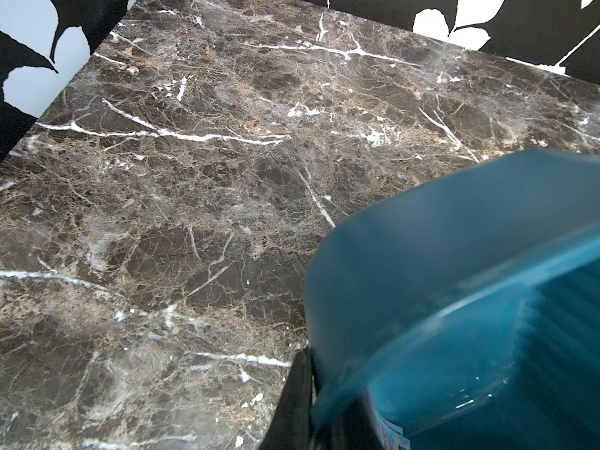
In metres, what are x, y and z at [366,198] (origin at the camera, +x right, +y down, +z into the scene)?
(0.080, -0.030, 0.299)

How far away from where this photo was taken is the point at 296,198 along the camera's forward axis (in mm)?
292

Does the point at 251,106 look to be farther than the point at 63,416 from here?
Yes

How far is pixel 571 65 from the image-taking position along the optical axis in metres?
0.42

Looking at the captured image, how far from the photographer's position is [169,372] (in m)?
0.23

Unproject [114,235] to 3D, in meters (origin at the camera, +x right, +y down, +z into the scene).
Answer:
(-0.183, 0.010, 0.264)

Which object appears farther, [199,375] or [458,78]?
[458,78]

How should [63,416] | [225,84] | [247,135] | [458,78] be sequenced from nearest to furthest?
[63,416]
[247,135]
[225,84]
[458,78]

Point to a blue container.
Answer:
(467, 273)

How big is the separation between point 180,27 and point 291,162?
0.902 feet

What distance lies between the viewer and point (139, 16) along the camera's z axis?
382 millimetres

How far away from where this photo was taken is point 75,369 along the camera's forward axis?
222 mm

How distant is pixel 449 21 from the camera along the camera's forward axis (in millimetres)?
417

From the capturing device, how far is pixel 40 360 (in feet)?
0.73

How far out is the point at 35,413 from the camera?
0.21m

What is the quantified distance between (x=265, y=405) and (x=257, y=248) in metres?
0.13

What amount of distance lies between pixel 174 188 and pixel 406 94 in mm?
342

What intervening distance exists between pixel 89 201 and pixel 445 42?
1.868ft
